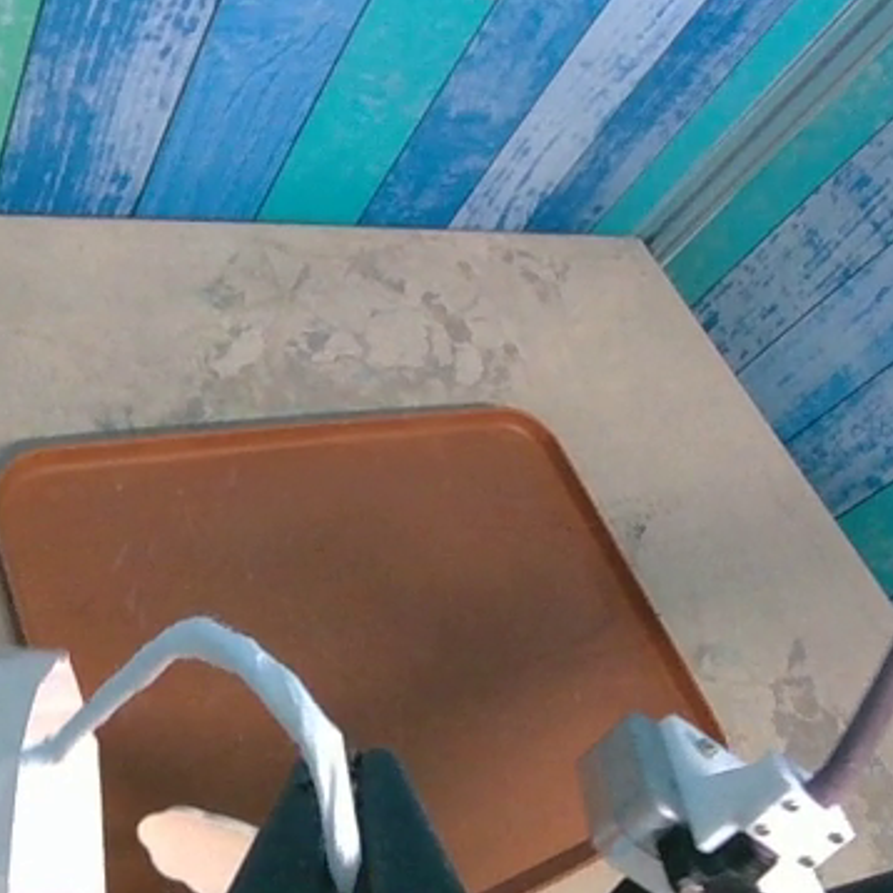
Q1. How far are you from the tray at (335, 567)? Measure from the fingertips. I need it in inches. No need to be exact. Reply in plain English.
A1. Distance is 17 inches.

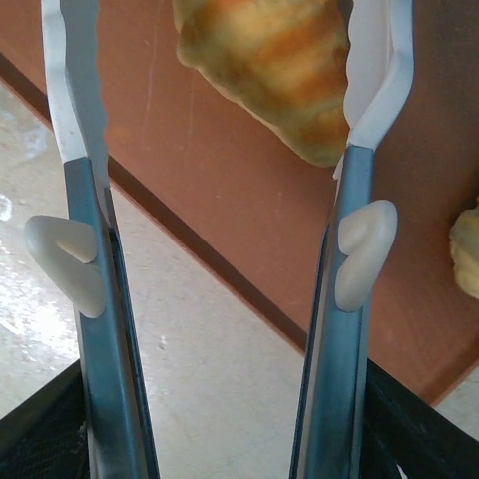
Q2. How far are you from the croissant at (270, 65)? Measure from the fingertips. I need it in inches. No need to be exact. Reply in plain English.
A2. Distance is 6 inches.

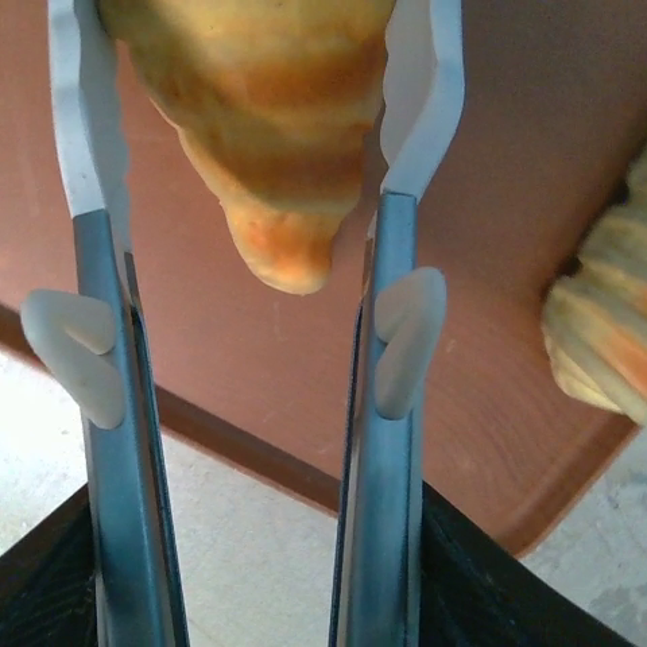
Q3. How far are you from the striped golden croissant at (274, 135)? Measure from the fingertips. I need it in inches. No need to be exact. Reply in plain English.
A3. Distance is 4 inches.

